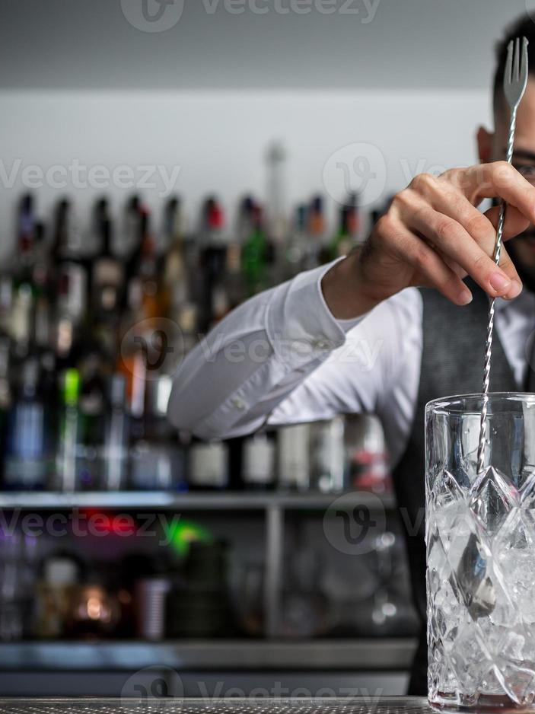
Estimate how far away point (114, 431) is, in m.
2.29
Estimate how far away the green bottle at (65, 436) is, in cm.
229.5
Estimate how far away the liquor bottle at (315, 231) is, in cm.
243.8
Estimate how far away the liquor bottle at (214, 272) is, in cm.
242.0
